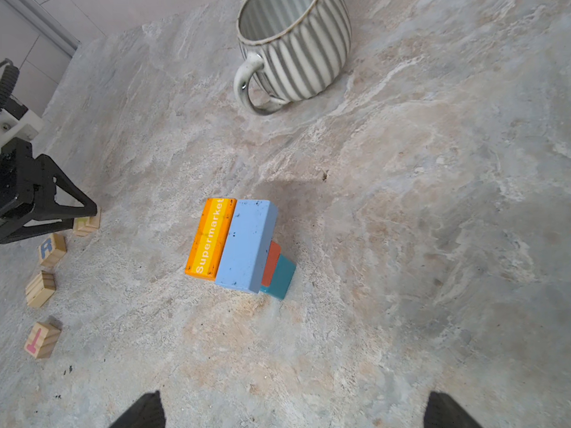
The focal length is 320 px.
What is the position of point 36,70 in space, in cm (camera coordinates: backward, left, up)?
(-65.2, 49.2, 26.5)

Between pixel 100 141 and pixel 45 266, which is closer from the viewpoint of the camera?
pixel 45 266

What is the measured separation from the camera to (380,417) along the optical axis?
19.4 cm

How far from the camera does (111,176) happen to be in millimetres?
433

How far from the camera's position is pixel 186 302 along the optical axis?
0.296 metres

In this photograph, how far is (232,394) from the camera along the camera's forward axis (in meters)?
0.242

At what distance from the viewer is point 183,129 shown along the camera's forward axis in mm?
402

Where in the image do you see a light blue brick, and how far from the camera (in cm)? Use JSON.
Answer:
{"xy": [245, 244], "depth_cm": 21.7}

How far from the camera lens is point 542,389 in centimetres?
16.7

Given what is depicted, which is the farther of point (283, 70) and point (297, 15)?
point (297, 15)

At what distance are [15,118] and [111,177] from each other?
11.0cm

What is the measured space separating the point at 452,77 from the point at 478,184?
97 millimetres

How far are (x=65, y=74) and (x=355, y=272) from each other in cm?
68.8

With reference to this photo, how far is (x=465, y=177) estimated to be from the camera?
230 millimetres

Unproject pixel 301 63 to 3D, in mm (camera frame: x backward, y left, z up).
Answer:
(-275, -13, 118)

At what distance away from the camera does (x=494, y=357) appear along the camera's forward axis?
182 millimetres

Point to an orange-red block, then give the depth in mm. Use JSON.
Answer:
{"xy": [272, 264], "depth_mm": 232}

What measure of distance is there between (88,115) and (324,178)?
45.0 cm

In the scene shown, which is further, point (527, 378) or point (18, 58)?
point (18, 58)
